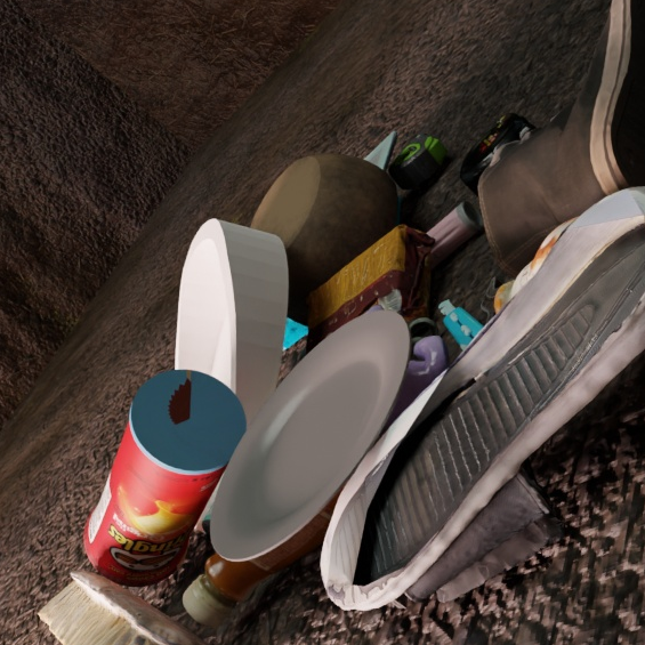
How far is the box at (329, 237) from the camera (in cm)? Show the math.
Opposite edges: (394, 133), (290, 318)
Actual span parallel to the image plane ~ 21.4 cm
Apparent span = sqrt((394 - 290)**2 + (318 - 133)**2) = 212 px
Focal length ~ 1050 px
Depth = focal length * actual span / apparent span = 1050 * 21.4 / 212 = 106.0 cm
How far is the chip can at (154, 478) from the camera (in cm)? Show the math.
Opposite edges: (209, 375), (110, 579)
Actual span parallel to the image plane ~ 17.4 cm
Apparent span = sqrt((209 - 110)**2 + (579 - 375)**2) = 227 px
Depth = focal length * actual span / apparent span = 1050 * 17.4 / 227 = 80.5 cm
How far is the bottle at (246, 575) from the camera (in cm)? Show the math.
Opposite edges: (187, 613), (338, 492)
Actual span parallel to the image plane ~ 12.6 cm
Apparent span = sqrt((338 - 187)**2 + (613 - 492)**2) = 193 px
Depth = focal length * actual span / apparent span = 1050 * 12.6 / 193 = 68.5 cm
